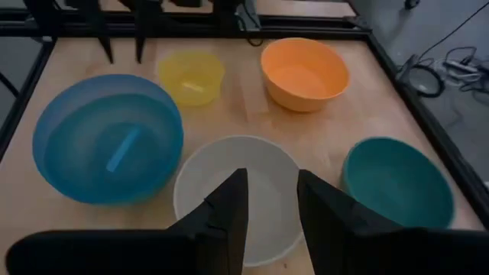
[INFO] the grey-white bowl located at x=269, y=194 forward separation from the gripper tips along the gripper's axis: 23 cm
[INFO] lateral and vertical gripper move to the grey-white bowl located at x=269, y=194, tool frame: 2 cm right, 16 cm down
